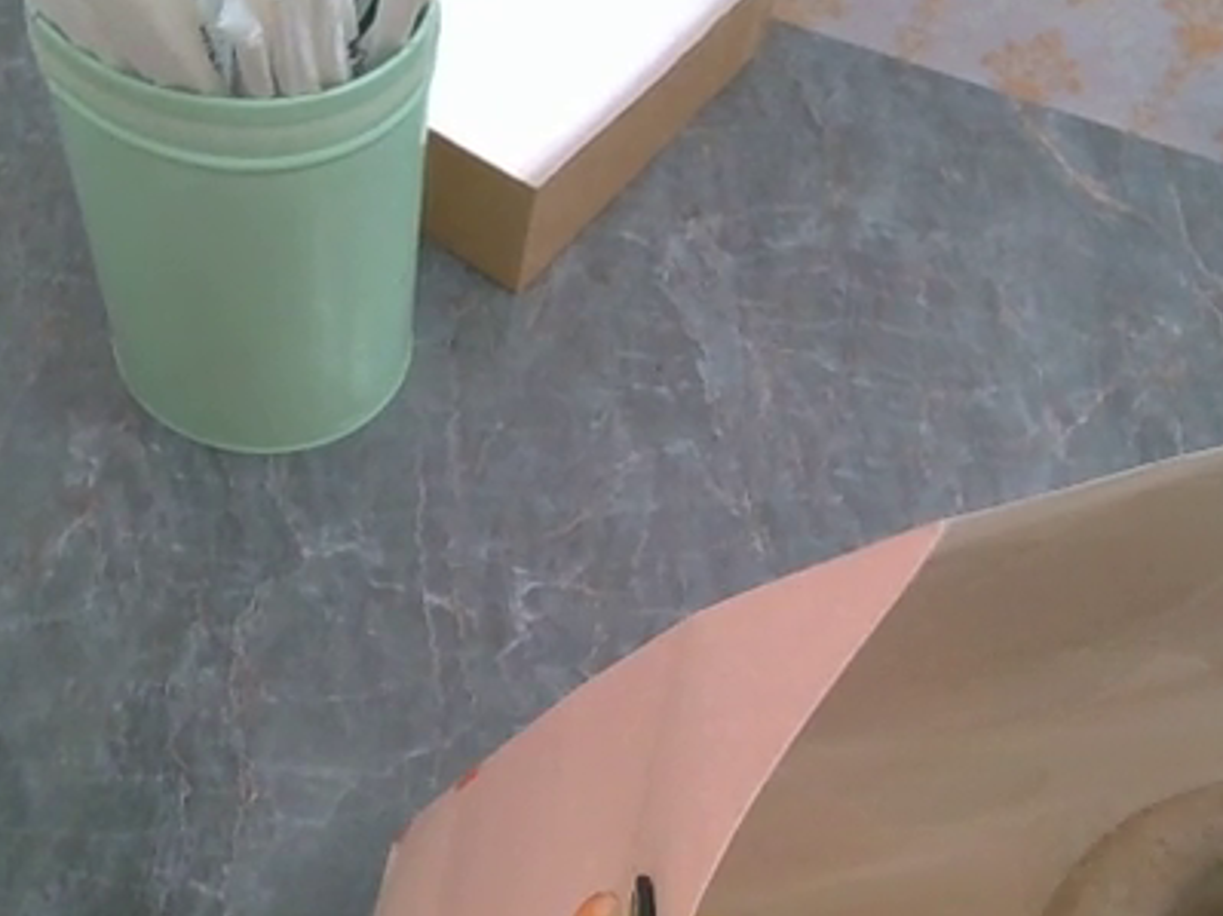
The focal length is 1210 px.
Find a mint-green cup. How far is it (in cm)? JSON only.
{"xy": [252, 228], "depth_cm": 32.8}
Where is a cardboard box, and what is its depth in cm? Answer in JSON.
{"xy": [498, 222], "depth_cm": 45.6}
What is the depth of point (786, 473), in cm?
46.6
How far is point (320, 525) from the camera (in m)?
0.413
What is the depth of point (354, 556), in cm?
41.1
